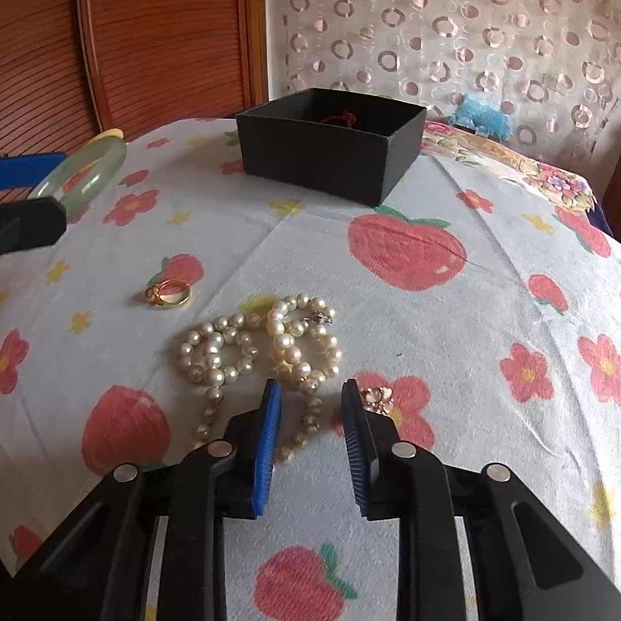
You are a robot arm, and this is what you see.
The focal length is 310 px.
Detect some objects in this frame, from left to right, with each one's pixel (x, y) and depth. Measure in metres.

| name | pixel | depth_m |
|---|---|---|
| gold ring | [155, 293] | 0.161 |
| pearl necklace | [289, 318] | 0.149 |
| black open box | [356, 147] | 0.187 |
| rose gold jewelry | [380, 400] | 0.120 |
| floral fabric | [558, 188] | 0.849 |

